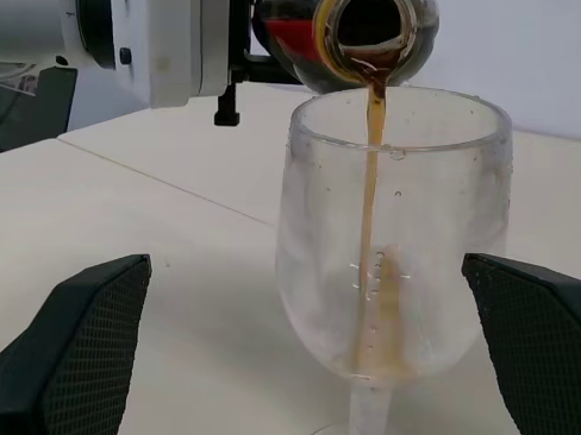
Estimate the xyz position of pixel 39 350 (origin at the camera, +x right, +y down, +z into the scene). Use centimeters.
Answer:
(-3.4, 1.8, 6.0)

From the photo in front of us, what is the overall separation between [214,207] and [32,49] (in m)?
0.279

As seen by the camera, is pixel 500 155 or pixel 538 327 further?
pixel 500 155

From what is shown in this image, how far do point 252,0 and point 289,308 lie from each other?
0.371 feet

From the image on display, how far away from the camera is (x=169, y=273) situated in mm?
369

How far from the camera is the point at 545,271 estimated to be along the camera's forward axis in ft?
0.281

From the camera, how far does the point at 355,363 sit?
0.507 ft

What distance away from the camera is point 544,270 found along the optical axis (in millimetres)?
87

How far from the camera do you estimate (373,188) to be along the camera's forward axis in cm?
13.0

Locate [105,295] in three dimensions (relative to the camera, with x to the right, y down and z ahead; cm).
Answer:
(-3.0, 1.3, 7.4)

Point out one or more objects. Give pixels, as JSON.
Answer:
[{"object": "bottle", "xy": [344, 17]}, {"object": "wine glass", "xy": [391, 247]}, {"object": "drink", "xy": [372, 176]}]

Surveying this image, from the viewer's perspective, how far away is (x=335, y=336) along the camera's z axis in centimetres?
15.5

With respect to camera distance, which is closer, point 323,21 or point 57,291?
point 57,291

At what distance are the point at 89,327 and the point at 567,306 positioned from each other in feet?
0.237

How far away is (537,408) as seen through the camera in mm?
78

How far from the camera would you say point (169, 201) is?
0.483 metres

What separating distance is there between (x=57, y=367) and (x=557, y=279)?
3.07 inches

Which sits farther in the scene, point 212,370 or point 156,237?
point 156,237
